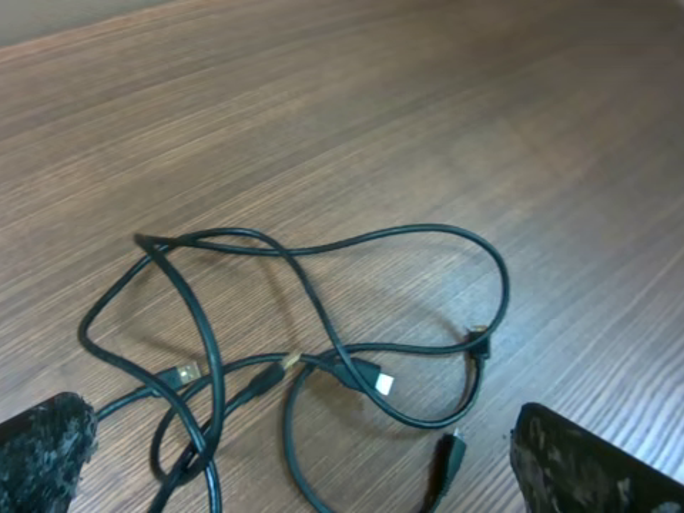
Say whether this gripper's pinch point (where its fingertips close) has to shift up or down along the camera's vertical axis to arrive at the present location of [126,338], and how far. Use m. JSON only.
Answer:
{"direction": "down", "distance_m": 0.021}

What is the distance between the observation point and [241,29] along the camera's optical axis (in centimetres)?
46.3

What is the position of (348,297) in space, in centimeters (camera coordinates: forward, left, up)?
(36.2, -0.4, -3.2)

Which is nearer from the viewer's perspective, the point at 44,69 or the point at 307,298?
the point at 307,298

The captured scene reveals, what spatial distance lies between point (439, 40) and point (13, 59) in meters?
0.436

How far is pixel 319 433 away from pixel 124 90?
32.8cm

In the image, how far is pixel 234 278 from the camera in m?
0.342

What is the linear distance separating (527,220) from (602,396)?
0.165 meters

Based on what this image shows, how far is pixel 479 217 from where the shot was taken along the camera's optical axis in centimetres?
43.6

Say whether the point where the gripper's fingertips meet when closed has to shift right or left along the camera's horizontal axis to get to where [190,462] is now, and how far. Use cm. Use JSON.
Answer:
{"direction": "left", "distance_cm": 8.6}

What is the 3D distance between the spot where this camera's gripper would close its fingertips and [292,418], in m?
0.229

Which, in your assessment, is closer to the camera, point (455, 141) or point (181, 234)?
point (181, 234)

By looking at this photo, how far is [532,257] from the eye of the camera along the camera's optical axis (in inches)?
17.00

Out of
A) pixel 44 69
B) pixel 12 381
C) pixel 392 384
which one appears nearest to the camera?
pixel 12 381

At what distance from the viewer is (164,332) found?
1.017 ft

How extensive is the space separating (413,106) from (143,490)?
0.412 metres

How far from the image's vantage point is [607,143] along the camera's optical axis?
1.766 ft

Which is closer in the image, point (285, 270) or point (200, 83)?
point (285, 270)

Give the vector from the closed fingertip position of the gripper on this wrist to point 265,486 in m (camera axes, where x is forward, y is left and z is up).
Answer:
(0.192, 0.040, -0.111)

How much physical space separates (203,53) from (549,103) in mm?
385

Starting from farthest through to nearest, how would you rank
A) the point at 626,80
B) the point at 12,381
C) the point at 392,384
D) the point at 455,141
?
the point at 626,80 > the point at 455,141 > the point at 392,384 > the point at 12,381

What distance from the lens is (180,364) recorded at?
0.997 ft

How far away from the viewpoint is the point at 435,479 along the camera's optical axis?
31.9 centimetres

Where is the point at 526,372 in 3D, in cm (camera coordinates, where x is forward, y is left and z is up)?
(37.6, -14.5, -9.2)

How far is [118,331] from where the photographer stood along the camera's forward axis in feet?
0.990

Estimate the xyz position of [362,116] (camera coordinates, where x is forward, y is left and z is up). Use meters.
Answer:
(0.453, -0.019, 0.137)

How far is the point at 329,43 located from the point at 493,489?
436 millimetres
